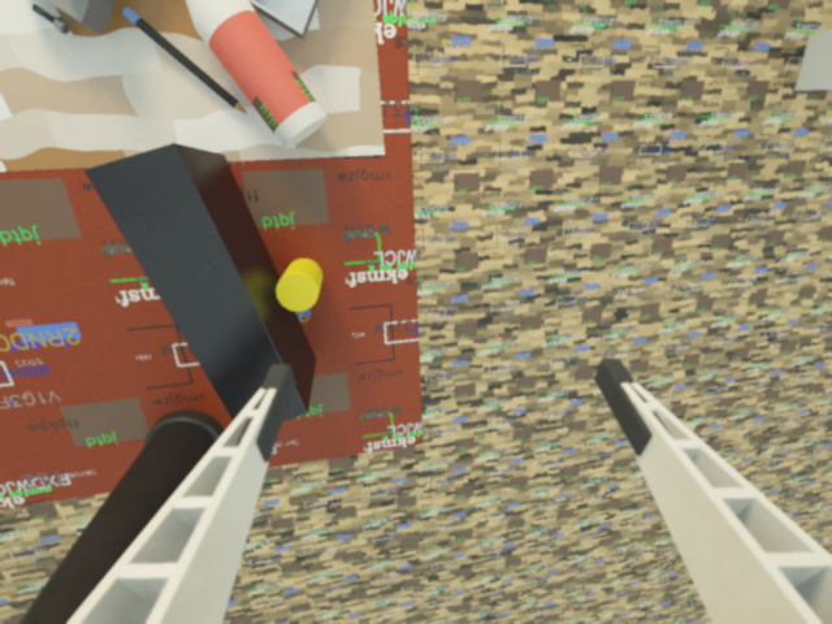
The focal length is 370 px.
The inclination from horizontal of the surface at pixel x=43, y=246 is 0°.
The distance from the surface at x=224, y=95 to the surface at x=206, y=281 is 7.7 inches.
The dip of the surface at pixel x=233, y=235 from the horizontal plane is 90°.
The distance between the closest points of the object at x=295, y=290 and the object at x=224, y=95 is 6.0 inches.
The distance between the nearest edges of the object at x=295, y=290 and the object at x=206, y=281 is 0.3 inches.
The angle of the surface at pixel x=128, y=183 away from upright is 90°.
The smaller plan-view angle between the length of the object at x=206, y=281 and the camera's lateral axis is 73°.
